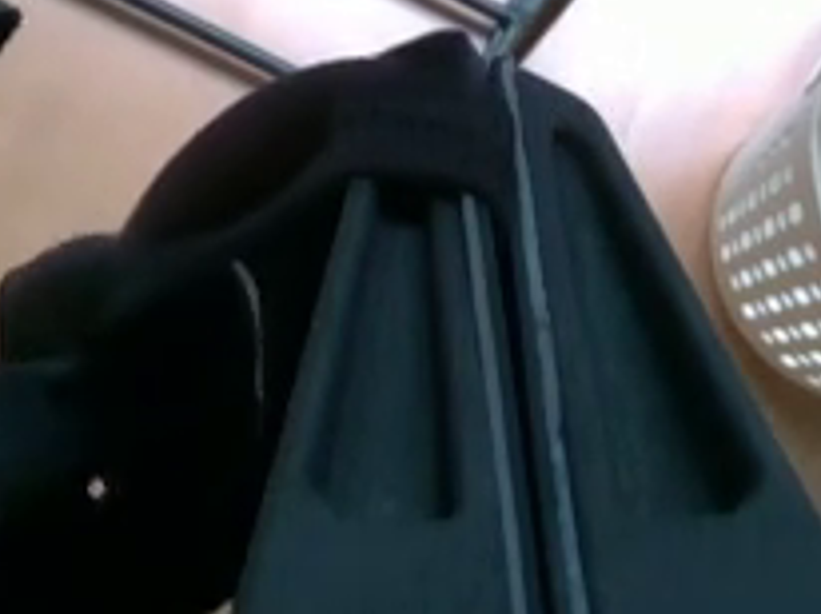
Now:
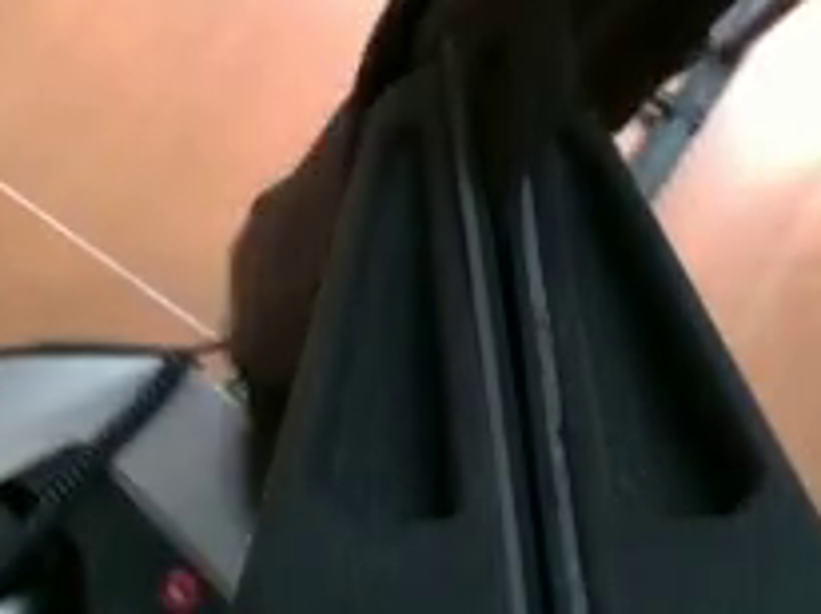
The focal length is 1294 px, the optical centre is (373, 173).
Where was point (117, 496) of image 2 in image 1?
out of view
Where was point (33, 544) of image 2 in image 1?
out of view
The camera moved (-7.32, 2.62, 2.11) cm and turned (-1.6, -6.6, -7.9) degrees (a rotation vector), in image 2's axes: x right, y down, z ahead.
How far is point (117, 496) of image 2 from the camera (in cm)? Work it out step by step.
Match in image 1: out of view, so can't triangulate
Depth ≈ 98.5 cm
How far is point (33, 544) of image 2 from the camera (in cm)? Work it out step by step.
Match in image 1: out of view, so can't triangulate
Depth ≈ 98.1 cm
